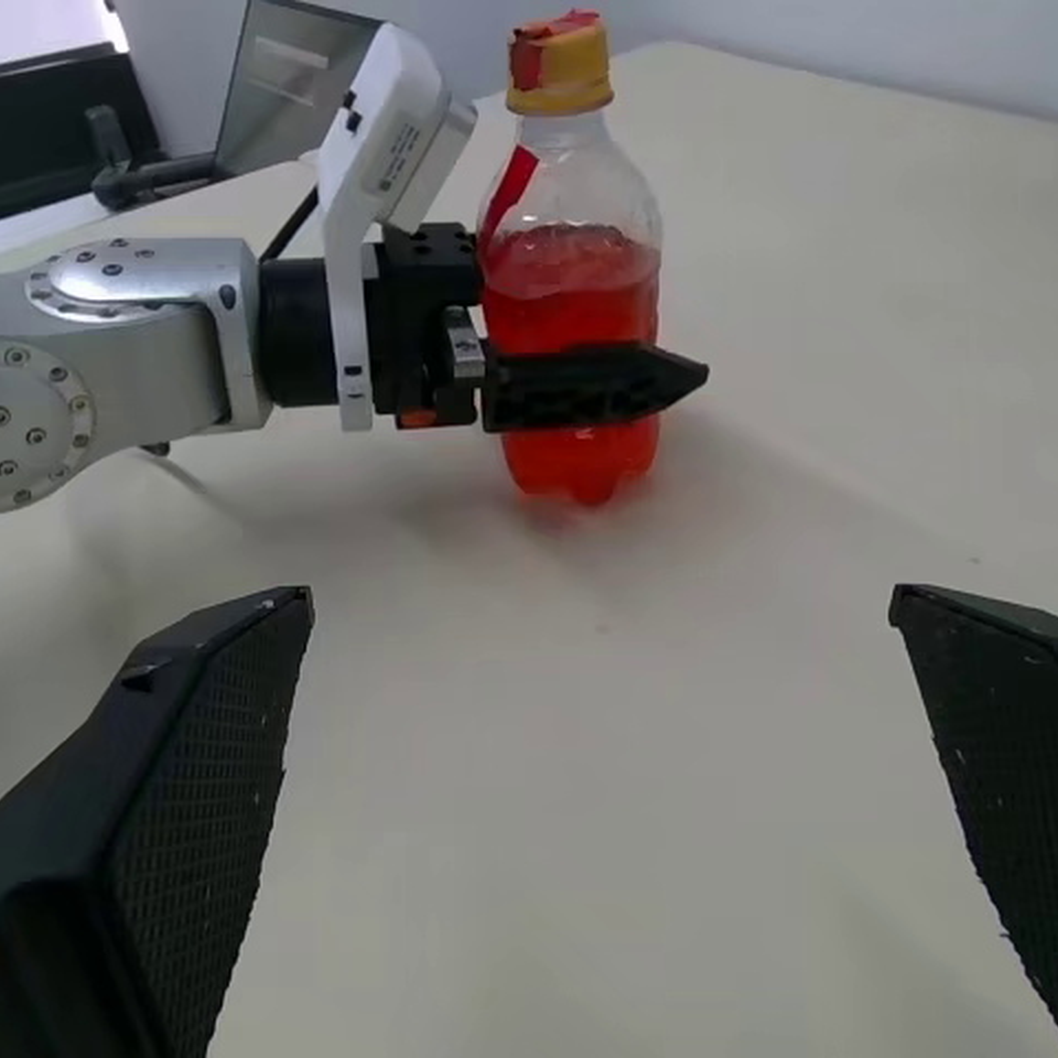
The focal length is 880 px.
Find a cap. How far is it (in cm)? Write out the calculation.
Pixel: (560, 54)
Endpoints: (510, 62), (607, 62)
Size in the image = 607 - 510 = 97 px
Actual size ≈ 2.7 cm
Depth = focal length × actual size / size in the image = 880 × 2.7 / 97 = 24.5 cm
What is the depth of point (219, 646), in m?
0.080
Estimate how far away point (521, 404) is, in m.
0.278
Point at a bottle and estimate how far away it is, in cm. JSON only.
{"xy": [571, 221], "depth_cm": 26.2}
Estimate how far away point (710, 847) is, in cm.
22.5
